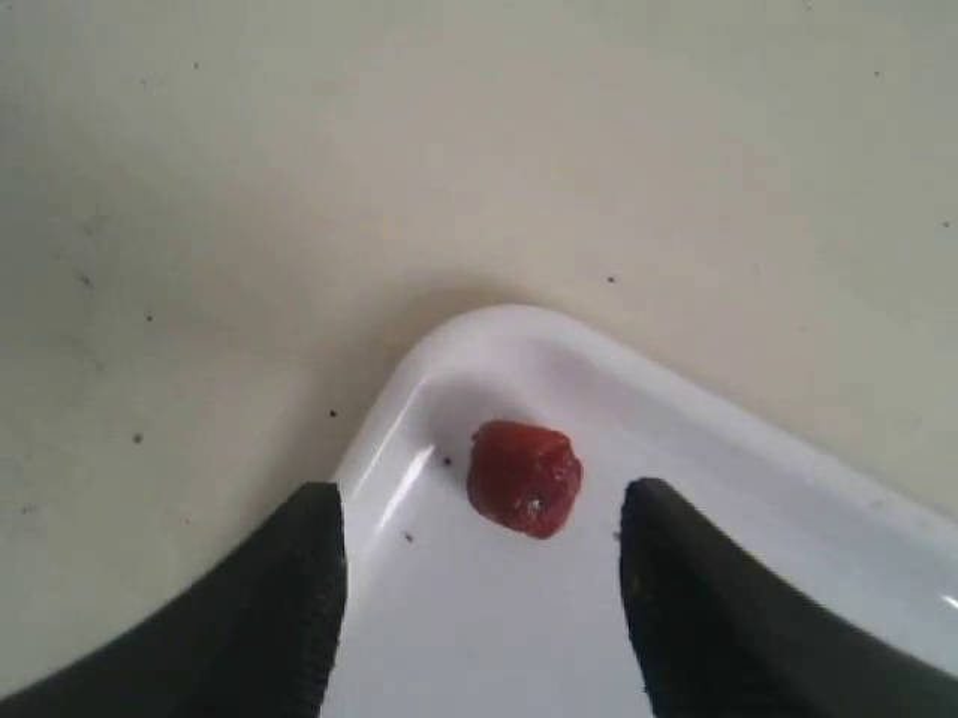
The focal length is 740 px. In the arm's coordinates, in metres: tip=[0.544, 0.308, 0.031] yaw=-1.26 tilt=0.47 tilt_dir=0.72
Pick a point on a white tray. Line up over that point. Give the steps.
White tray: at (476, 620)
Where the gripper would land: (512, 504)
Error right in the picture ≈ -0.009 m
Error up in the picture ≈ -0.028 m
Picture right, in the arm's axes = (cos(yaw), sin(yaw)) = (cos(-1.26), sin(-1.26)) = (0.306, -0.952)
Picture up, in the arm's axes = (-sin(yaw), cos(yaw)) = (0.952, 0.306)
Move = error right × picture right + error up × picture up = -0.009 × (0.306, -0.952) + (-0.028) × (0.952, 0.306) = (-0.029, 0.000) m
Target = tip + move = (0.544, 0.308) + (-0.029, 0.000) = (0.515, 0.308) m
Length of the move = √((-0.029)² + 0.000²) = 0.029 m
Already lined up (within 0.02 m)? 0.029 ≥ 0.02, so no
